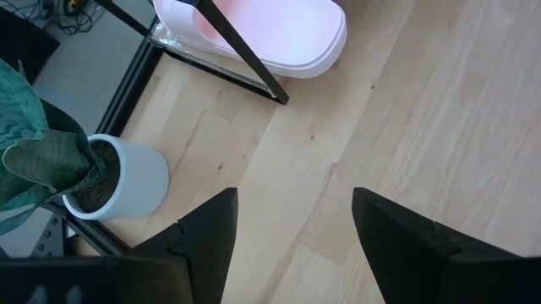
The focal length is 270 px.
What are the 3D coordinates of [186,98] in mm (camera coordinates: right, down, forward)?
(-119, -78, 378)

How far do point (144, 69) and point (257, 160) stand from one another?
226 mm

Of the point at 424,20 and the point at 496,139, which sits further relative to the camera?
the point at 424,20

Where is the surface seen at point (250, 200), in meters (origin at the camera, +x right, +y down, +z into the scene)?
(-0.026, 0.053, 0.319)

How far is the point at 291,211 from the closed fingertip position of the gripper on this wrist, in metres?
0.20

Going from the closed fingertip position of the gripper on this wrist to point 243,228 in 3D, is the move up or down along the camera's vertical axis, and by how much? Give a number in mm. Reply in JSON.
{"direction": "down", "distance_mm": 66}

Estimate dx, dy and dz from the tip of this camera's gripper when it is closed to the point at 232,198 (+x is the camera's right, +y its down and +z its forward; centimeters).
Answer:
(-2.4, -0.4, -1.5)

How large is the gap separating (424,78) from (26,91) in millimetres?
355

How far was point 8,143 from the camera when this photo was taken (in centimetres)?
23.8

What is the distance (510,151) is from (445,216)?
0.08 metres

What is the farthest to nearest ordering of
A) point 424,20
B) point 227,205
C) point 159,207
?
point 159,207, point 424,20, point 227,205

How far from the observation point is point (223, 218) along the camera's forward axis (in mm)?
84

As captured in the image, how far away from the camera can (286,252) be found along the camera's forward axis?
0.29 metres

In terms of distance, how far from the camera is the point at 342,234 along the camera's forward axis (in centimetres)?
27.9

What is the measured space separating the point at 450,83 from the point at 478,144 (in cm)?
6.7

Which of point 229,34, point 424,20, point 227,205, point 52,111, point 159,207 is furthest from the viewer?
point 159,207

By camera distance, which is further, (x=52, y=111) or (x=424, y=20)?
(x=424, y=20)

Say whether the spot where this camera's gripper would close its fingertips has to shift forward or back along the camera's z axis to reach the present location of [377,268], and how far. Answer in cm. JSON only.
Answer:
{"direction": "back", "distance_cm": 2.3}

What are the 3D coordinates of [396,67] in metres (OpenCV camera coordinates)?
(0.134, -0.093, 0.293)

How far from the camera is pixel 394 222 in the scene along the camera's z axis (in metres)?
0.08

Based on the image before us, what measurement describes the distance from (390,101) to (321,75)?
0.08 m

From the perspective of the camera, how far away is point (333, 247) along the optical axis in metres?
0.28

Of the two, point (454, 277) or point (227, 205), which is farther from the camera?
point (227, 205)

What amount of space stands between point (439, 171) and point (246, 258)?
0.721 feet

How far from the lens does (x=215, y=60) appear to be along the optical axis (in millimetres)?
319

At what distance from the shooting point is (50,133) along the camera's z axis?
0.21 m

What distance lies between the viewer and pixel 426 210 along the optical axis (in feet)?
0.85
